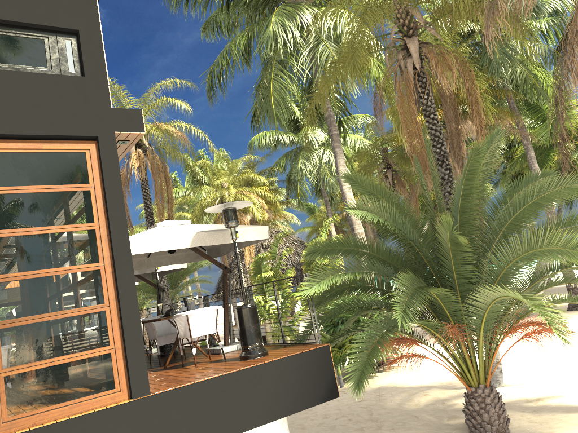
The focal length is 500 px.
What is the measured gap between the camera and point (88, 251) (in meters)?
5.47

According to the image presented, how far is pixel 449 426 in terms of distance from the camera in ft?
26.5

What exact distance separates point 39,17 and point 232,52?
1101 centimetres

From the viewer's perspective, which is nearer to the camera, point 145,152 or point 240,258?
point 145,152

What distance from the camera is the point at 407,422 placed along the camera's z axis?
8.52 meters

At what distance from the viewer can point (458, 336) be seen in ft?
24.5

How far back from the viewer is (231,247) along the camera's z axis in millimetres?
9091

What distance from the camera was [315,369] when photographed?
6.62 meters

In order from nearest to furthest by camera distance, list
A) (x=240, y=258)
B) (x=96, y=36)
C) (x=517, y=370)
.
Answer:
(x=96, y=36) < (x=517, y=370) < (x=240, y=258)

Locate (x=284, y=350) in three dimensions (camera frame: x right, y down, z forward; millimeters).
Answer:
(-59, 2012, 7010)

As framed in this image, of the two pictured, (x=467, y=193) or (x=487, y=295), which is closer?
(x=487, y=295)

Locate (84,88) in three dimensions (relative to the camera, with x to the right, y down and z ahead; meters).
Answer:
(-2.36, -1.37, 5.78)

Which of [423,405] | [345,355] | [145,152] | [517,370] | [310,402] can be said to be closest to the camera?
[310,402]

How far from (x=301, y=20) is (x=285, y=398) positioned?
11604mm

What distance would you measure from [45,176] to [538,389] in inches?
344

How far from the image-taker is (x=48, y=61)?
5710mm

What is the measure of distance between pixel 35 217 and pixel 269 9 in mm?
15074

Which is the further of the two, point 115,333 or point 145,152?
point 145,152

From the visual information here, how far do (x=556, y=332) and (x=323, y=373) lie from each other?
287 cm

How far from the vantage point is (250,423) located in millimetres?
5944

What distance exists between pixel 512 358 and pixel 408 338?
6516mm

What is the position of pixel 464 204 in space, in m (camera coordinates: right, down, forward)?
(2.55, -0.04, 7.27)

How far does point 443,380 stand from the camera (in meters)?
11.0
